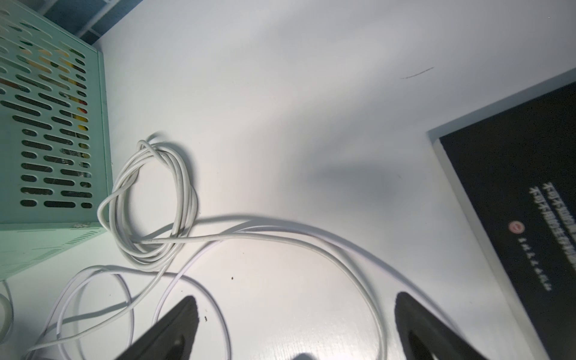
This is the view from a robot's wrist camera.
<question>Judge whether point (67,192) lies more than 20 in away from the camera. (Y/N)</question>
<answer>N</answer>
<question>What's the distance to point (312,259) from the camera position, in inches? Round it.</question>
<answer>7</answer>
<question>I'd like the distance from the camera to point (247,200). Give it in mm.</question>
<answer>194</answer>
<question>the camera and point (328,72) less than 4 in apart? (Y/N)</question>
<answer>N</answer>
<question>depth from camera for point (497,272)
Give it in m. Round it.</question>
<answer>0.12</answer>
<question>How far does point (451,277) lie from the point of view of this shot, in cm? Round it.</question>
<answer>13</answer>
